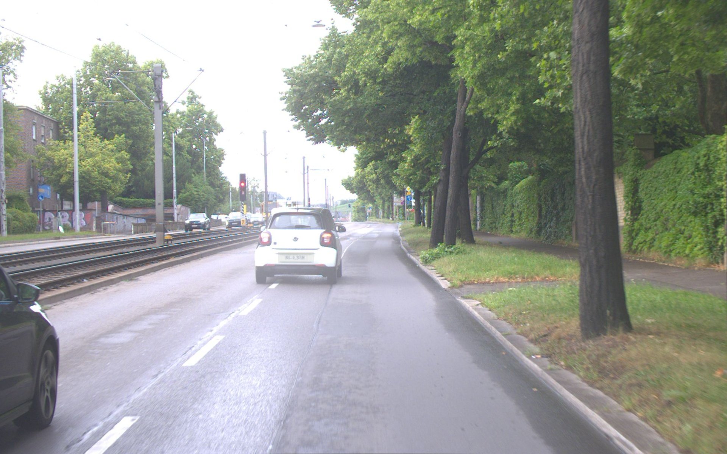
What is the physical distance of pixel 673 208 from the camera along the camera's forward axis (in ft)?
102

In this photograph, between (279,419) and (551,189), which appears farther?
(551,189)

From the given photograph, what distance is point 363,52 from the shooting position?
40712mm

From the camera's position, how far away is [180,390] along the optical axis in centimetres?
1083

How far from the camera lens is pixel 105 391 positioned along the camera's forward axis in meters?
10.8

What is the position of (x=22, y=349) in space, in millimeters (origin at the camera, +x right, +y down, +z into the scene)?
(-2042, 758, 7817)

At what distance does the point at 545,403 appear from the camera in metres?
10.2

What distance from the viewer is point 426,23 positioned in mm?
32010

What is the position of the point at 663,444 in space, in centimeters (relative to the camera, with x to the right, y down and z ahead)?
(187, 136, 800)

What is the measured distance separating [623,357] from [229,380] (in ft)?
11.2

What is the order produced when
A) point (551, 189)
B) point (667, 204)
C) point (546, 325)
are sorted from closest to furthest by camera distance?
point (546, 325) → point (667, 204) → point (551, 189)

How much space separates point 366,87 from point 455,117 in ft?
10.1

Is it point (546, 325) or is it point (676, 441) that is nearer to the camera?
point (676, 441)

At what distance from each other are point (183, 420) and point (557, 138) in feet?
110

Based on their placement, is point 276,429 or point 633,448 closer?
point 633,448

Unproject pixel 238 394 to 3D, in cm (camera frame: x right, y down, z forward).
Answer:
(-101, 141, 1069)

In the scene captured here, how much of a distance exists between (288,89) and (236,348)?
31367 mm

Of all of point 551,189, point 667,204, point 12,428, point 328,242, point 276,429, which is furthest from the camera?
point 551,189

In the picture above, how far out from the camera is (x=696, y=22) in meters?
14.2

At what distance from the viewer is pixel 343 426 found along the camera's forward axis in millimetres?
8927

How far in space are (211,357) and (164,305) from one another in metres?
7.03

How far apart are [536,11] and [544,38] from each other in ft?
6.32

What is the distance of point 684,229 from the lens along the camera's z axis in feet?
97.2
